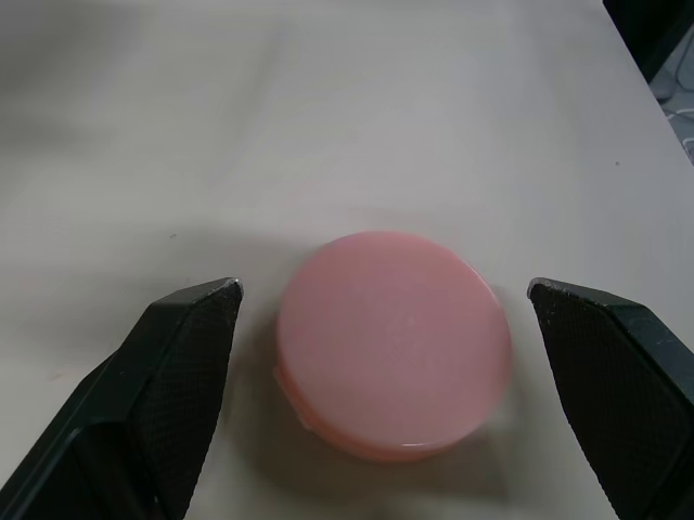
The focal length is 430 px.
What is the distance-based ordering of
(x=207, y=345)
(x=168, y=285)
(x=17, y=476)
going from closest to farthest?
(x=17, y=476) < (x=207, y=345) < (x=168, y=285)

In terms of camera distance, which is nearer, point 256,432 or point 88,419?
point 88,419

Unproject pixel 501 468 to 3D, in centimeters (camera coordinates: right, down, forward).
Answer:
(3.6, 4.9, 9.7)

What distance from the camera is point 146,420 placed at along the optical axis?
0.190 feet

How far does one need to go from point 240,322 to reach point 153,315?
47 mm

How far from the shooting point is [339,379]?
0.090m

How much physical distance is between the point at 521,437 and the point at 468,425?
0.073 feet

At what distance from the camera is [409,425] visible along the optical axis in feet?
0.284

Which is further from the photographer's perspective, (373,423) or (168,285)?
(168,285)

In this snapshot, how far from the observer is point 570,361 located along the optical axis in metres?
0.083

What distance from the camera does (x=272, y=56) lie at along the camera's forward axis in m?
0.205

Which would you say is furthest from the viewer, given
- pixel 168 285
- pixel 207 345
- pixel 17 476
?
pixel 168 285

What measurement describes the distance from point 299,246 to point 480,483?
82mm

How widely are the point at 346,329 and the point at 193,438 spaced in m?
0.038

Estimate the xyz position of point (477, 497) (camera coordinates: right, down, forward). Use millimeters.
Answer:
(29, 54, 94)

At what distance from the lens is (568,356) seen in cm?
8.3

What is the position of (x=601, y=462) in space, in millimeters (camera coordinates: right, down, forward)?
(43, 35, 72)

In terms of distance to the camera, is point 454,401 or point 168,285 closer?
point 454,401

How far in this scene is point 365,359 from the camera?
0.093 meters

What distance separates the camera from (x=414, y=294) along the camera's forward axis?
0.335 ft

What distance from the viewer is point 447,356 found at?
0.095 metres

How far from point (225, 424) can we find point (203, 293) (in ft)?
0.123
